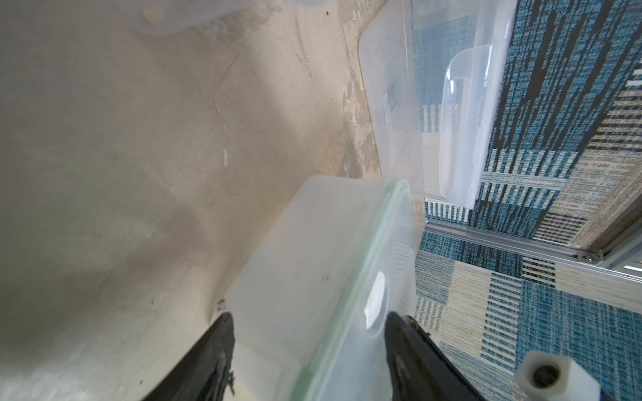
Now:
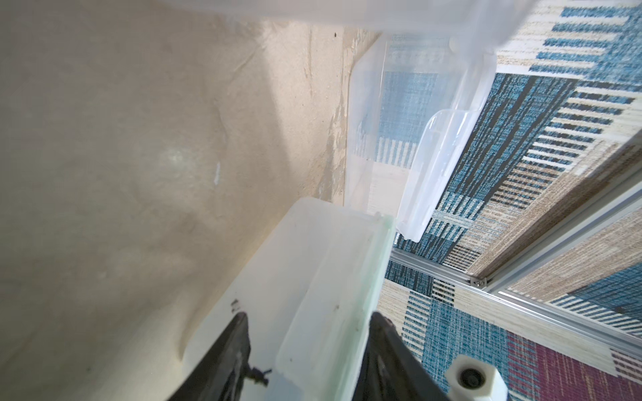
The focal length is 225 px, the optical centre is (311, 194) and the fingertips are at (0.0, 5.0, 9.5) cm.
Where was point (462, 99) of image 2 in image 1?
[479, 32]
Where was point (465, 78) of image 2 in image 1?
[482, 6]
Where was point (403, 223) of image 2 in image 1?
[448, 190]
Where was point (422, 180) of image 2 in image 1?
[457, 137]
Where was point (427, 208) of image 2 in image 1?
[471, 168]
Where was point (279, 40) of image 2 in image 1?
[262, 36]
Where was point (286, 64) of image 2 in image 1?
[274, 54]
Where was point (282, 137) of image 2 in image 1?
[286, 120]
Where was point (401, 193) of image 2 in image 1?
[438, 158]
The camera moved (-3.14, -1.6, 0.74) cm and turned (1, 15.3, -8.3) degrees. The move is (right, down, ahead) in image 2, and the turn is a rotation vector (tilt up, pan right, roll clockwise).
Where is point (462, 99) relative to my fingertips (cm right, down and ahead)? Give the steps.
Match in image 1: (479, 32)
Lens distortion: small
Without the rotation = (479, 32) rotated by (-1, -15.3, 8.3) degrees = (415, 79)
Parallax in x = 415 − 462 = -47 px
Pixels from centre = 415 − 311 = 104 px
Depth = (focal length × move right − pixels from centre × move ahead) / parallax = (225 × (-3.14) − 104 × 0.74) / (-47) = (-706.5 − 76.96) / (-47) = -783.46 / (-47) = 16.7 cm
Right of the camera ≈ 11.3 cm
Down from the camera ≈ -6.7 cm
From the fingertips = (right, down, depth) − fingertips = (11.3, -6.7, 16.7) − (0.0, 5.0, 9.5) = (11.3, -11.7, 7.2) cm
Between the fingers? no
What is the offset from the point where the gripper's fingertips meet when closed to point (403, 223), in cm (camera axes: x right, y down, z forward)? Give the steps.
Match in image 1: (448, 190)
Lens distortion: small
Without the rotation = (448, 190) rotated by (-1, -15.3, 8.3) degrees = (375, 208)
Parallax in x = 375 − 403 = -28 px
Pixels from centre = 375 − 311 = 64 px
Depth = (focal length × move right − pixels from centre × move ahead) / parallax = (225 × (-3.14) − 64 × 0.74) / (-28) = (-706.5 − 47.36) / (-28) = -753.86 / (-28) = 26.9 cm
Right of the camera ≈ 11.0 cm
Down from the camera ≈ 3.2 cm
From the fingertips = (right, down, depth) − fingertips = (11.0, 3.2, 26.9) − (0.0, 5.0, 9.5) = (11.0, -1.8, 17.4) cm
Between the fingers? no
